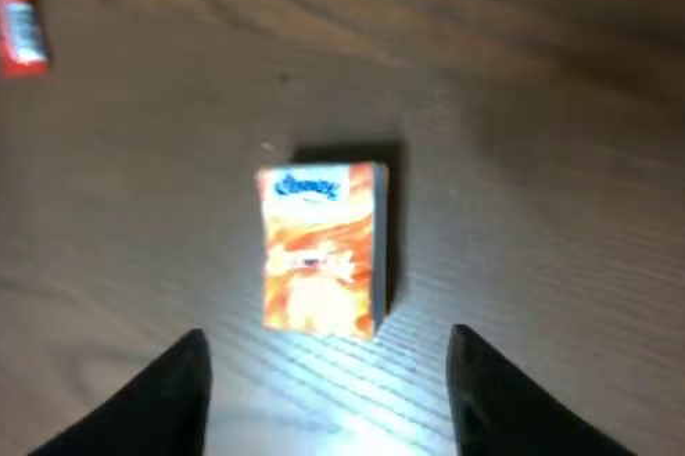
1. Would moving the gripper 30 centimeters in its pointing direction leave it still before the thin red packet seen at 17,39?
No.
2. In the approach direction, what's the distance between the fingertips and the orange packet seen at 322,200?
10.0 centimeters.
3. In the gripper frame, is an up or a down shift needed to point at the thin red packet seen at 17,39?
Up.
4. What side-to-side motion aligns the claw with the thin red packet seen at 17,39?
Left by 18.3 centimeters.
